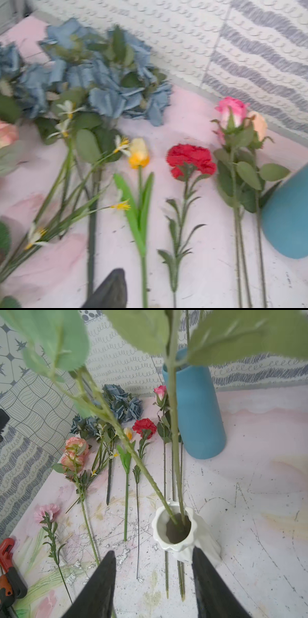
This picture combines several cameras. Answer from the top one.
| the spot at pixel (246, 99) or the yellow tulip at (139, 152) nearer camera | The yellow tulip at (139, 152). |
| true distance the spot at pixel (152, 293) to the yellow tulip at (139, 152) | 17.3 centimeters. |
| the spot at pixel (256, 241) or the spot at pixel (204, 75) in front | The spot at pixel (256, 241). |
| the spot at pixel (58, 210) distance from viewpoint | 39.5 centimeters. |
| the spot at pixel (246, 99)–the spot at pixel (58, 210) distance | 38.5 centimeters. |
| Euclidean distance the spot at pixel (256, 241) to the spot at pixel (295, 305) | 9.2 centimeters. |
